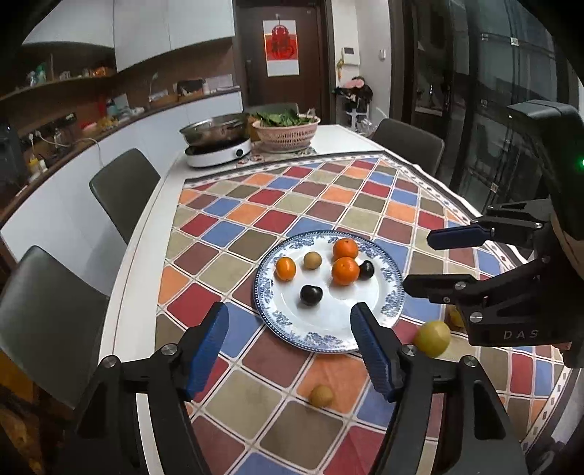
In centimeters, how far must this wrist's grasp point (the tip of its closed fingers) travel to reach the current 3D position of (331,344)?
14.6

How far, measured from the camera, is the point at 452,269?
32.2 cm

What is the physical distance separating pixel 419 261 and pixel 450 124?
1522 millimetres

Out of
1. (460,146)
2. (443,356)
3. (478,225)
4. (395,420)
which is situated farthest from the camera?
(460,146)

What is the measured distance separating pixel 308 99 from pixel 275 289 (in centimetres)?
239.0

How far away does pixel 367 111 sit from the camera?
182.8cm

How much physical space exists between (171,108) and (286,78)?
46.95 inches

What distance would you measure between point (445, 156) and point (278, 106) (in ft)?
4.148

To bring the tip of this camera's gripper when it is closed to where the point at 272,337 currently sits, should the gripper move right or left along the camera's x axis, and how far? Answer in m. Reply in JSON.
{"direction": "left", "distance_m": 0.022}

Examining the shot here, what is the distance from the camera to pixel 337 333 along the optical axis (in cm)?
25.9

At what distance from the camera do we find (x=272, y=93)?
1.905m

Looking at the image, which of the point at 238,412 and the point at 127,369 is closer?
the point at 127,369

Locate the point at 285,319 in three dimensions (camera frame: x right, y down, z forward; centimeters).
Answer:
(-0.5, 9.1, 27.6)

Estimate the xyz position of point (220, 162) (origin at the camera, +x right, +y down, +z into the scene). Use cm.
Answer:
(-23.0, -28.5, 68.1)

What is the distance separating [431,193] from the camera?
1.699ft

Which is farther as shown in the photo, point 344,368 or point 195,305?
point 195,305

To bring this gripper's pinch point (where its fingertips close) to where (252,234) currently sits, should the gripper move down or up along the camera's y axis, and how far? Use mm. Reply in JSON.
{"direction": "up", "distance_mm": 62}

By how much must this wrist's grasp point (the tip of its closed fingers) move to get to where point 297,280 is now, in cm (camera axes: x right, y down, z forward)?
(1.2, 1.2, 20.1)

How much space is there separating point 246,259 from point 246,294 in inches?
2.82

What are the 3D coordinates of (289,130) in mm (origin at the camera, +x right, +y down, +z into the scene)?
(-1, -381, 655)

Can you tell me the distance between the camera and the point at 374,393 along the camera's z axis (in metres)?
0.203

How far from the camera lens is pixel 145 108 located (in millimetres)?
1437

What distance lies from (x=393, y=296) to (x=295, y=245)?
17.8 centimetres

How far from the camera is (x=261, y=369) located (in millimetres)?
237

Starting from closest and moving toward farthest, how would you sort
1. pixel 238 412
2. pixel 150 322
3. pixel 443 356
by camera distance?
pixel 238 412
pixel 443 356
pixel 150 322

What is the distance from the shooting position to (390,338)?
0.086 metres

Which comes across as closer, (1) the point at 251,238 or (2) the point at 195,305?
(2) the point at 195,305
